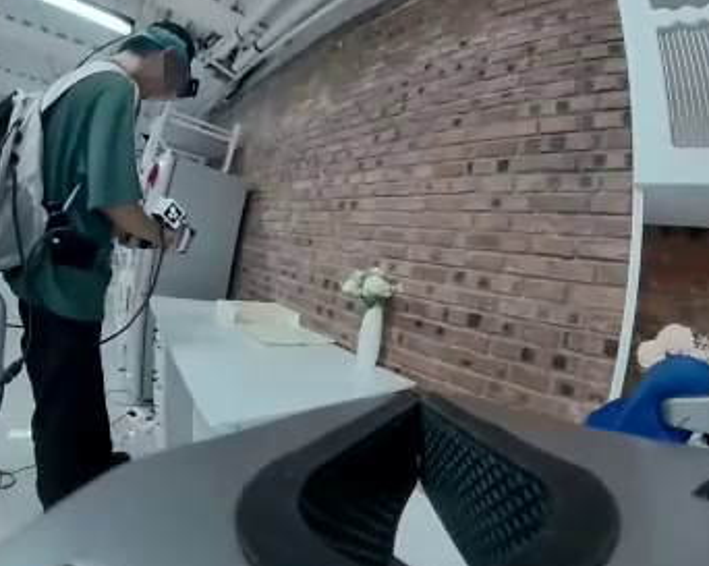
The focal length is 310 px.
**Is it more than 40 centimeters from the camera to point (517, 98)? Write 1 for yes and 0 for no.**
1

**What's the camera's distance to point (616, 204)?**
~57.5 centimeters

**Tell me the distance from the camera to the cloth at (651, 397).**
~19.3 centimeters

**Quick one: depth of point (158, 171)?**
~172.0 centimeters

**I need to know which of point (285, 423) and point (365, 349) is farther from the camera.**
point (365, 349)

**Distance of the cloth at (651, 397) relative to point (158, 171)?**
~223.5 centimeters

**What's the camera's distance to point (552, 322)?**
~69.7 centimeters

